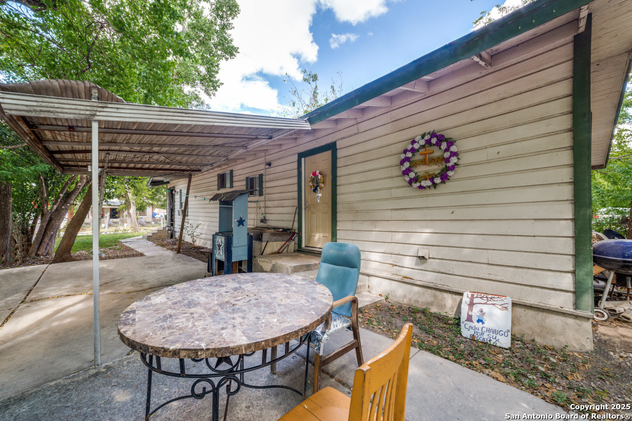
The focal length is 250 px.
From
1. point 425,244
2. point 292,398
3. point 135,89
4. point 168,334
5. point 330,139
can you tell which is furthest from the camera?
point 135,89

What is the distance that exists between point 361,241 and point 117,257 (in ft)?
23.0

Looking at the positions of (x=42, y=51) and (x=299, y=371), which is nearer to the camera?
(x=299, y=371)

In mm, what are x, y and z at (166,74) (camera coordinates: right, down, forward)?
(-3608, -3283, 5930)

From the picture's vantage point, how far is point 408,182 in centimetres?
340

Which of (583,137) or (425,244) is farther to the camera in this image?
(425,244)

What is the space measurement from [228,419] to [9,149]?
25.9ft

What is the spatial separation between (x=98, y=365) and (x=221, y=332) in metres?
1.90

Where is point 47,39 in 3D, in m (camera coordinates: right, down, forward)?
(-5.45, -3.47, 4.98)

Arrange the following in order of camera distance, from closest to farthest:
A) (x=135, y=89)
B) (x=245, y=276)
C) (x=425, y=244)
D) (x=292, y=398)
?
(x=292, y=398) → (x=245, y=276) → (x=425, y=244) → (x=135, y=89)

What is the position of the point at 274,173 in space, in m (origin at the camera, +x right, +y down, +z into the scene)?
(-1.01, -0.91, 6.00)

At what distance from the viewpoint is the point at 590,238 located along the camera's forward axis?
2189 mm

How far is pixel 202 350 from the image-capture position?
3.24ft

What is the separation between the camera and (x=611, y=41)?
8.02 ft

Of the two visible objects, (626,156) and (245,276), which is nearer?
(245,276)

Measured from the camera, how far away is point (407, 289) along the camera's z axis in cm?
344

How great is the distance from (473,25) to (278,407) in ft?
46.2

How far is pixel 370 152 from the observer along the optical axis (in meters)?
3.94

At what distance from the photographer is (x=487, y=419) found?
155cm

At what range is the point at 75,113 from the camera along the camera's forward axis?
2.08m

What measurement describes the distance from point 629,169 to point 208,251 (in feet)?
38.5

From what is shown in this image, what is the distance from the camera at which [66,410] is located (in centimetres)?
162

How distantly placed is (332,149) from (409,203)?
1797 millimetres
